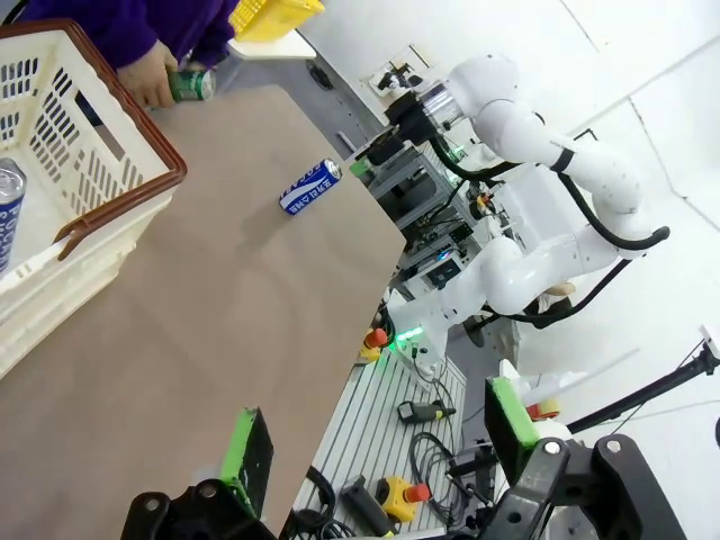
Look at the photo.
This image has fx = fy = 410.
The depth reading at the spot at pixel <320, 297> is 0.684 meters.
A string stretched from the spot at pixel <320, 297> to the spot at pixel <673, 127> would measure 3.967 meters.
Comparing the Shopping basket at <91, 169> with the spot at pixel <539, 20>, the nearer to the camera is the Shopping basket at <91, 169>.
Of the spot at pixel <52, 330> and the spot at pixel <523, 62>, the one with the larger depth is the spot at pixel <523, 62>.
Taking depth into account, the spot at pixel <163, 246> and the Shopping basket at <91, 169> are 0.157 meters apart.
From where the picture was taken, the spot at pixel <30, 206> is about 0.351 meters away.
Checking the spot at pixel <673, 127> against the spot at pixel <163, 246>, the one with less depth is the spot at pixel <163, 246>.
